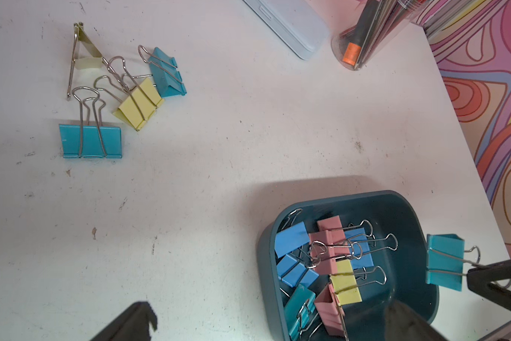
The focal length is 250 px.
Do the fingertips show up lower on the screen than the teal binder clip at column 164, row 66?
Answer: Yes.
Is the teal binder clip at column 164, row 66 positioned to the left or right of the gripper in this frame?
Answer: Left.
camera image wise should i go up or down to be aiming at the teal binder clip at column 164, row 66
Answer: Up.
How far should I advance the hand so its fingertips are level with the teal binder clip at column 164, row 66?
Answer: Around 10.8 inches.
